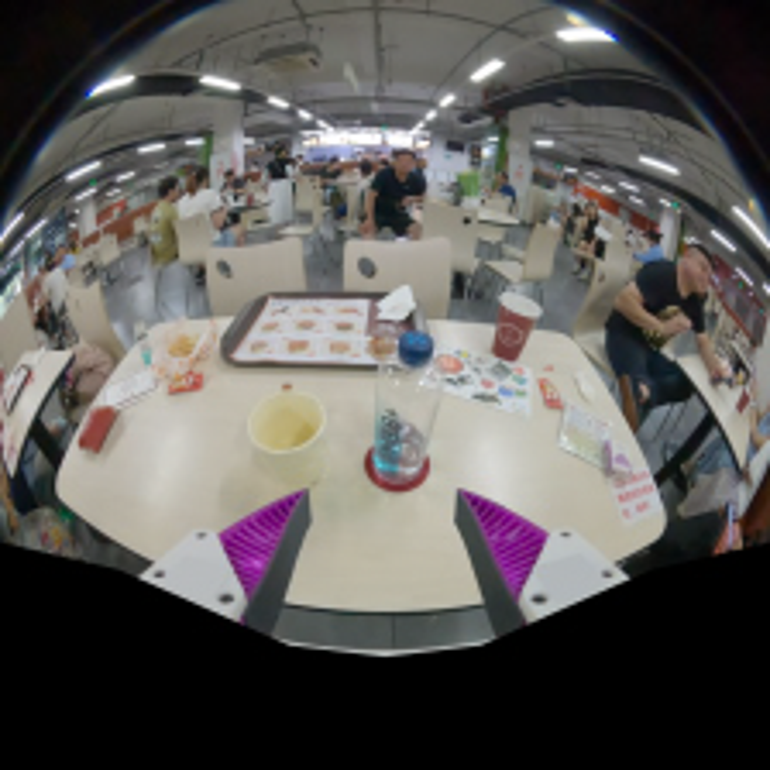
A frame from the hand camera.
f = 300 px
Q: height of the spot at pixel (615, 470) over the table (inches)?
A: It's 0.9 in up.
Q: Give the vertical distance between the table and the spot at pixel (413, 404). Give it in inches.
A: It's 6.5 in up.
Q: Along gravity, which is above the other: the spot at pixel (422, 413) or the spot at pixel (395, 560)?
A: The spot at pixel (422, 413) is higher.
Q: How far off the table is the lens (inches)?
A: The camera is at 14.1 in.
